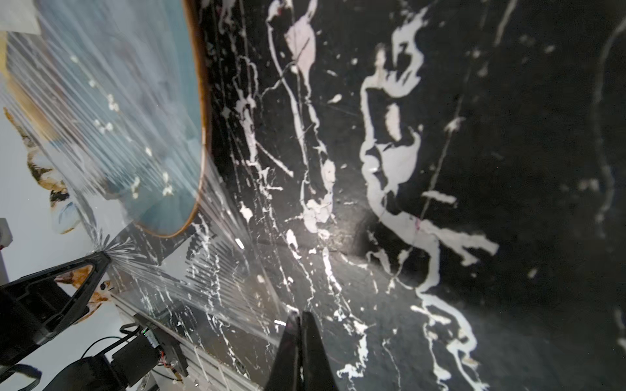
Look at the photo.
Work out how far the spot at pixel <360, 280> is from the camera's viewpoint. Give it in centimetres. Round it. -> The camera is 12 centimetres from the spot at pixel <360, 280>.
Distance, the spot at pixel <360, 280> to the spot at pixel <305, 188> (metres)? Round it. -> Around 0.05 metres, point to point.
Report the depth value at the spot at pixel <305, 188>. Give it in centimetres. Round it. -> Looks like 12 centimetres.
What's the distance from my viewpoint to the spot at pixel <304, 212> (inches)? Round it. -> About 5 inches from the camera.
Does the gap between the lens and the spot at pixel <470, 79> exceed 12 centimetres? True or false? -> false
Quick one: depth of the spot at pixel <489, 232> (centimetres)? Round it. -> About 8 centimetres from the camera.
